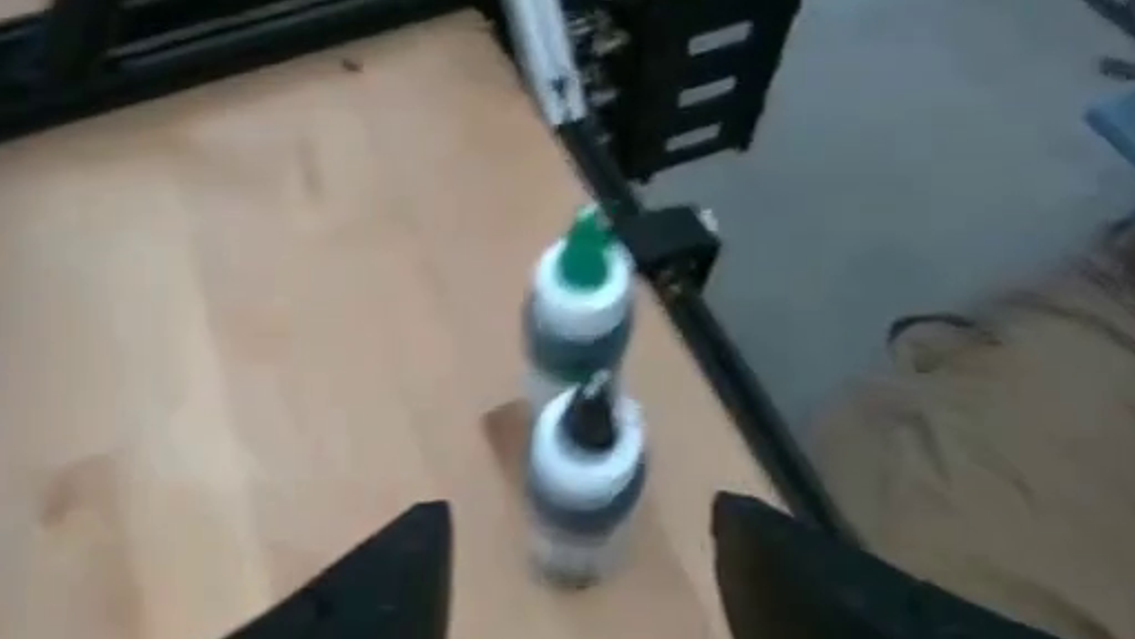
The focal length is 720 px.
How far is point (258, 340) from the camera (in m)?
0.316
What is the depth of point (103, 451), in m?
0.292
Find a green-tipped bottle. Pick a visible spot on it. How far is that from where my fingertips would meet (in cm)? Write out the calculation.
Where the fingertips would meet: pixel (577, 514), depth: about 11.0 cm
Green-tipped bottle: pixel (581, 285), depth: about 19.2 cm
Ahead = object depth - fingertip depth = 19.2 - 11.0 = 8.2 cm
Right of the fingertips: about 0.9 cm
Down from the fingertips: about -4.7 cm
Straight-line distance = sqrt(ahead^2 + right^2 + down^2) = sqrt(8.2^2 + 0.9^2 + (-4.7)^2) = 9.5 cm
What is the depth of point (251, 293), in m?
0.329
